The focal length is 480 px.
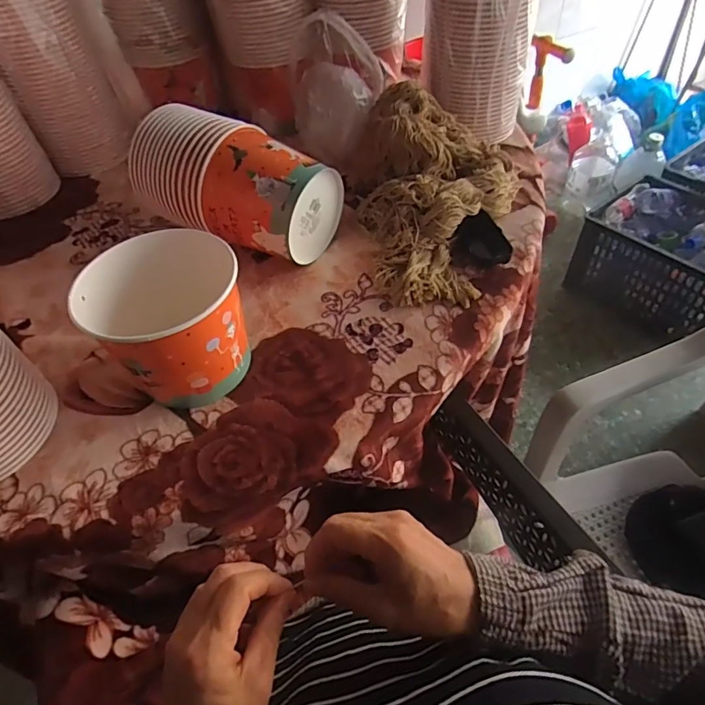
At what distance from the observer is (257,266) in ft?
2.266

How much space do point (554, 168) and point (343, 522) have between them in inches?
86.02

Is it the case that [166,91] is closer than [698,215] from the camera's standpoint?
Yes

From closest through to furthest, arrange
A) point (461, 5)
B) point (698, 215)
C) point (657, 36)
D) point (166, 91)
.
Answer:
point (461, 5), point (166, 91), point (698, 215), point (657, 36)

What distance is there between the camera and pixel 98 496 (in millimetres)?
476

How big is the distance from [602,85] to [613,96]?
0.092m

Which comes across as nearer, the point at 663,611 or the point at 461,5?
the point at 663,611

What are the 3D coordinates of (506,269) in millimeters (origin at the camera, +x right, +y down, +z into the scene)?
(206, -111, 640)

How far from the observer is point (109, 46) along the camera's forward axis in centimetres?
87.7

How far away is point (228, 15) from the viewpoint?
794 mm

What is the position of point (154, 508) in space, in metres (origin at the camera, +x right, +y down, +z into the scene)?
(-0.192, 0.151, 0.463)

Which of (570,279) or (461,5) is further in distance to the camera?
(570,279)

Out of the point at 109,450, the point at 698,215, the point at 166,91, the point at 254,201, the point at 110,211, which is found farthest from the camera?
the point at 698,215

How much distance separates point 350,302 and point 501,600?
403 mm

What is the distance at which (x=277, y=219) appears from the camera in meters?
0.594

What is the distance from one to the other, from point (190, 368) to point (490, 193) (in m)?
0.496

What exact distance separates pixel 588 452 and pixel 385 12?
112.0 centimetres

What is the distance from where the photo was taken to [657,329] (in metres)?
1.500

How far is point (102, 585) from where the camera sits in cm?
52.4

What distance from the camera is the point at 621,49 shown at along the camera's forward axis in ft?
6.780

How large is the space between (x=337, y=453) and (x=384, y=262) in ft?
0.931

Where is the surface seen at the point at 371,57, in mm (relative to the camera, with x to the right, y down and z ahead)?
(32, -491, 798)

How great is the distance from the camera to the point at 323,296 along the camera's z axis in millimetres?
636
